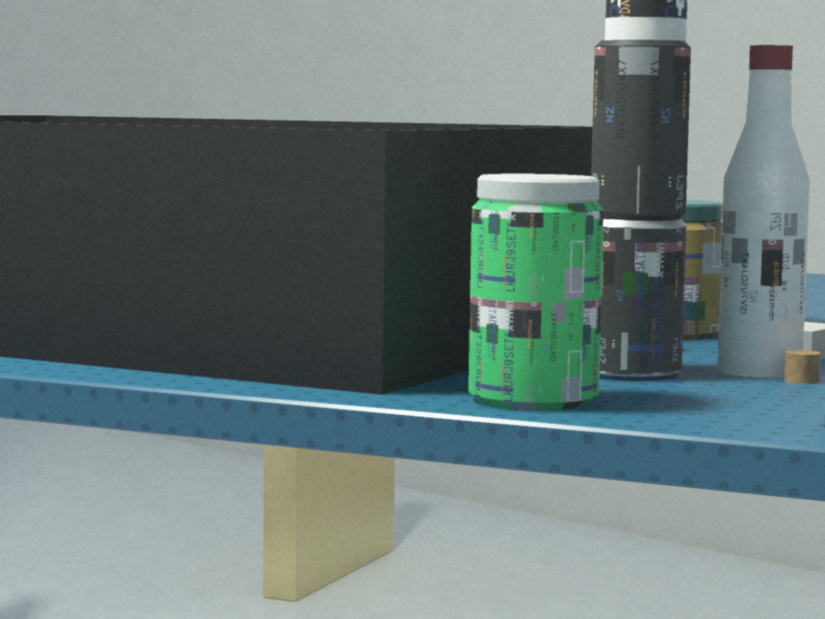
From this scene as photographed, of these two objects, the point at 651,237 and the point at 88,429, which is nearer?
the point at 651,237

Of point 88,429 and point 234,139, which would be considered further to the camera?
point 88,429

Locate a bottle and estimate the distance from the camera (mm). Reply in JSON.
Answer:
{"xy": [764, 228], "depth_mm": 1262}

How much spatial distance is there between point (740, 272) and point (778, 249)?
31mm

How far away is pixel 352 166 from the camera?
3.834 ft

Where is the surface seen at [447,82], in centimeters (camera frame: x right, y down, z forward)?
(8.5, -55.2, 441.7)

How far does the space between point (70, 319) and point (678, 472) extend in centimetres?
47.2

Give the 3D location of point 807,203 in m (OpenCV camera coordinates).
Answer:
(0.277, -0.074, 1.275)

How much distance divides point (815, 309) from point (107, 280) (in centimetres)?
73.1

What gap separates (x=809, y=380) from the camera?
49.07 inches

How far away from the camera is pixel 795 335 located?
1.277m

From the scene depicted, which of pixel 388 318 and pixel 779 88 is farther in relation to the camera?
pixel 779 88

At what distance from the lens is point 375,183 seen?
1162 millimetres

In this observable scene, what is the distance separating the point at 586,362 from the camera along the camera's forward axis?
1127mm

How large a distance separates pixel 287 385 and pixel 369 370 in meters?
0.064

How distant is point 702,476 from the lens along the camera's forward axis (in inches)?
40.96

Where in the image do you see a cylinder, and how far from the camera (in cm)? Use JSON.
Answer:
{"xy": [802, 366], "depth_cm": 124.5}

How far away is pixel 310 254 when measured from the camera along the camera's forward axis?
119.0 cm

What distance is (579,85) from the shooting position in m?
4.151
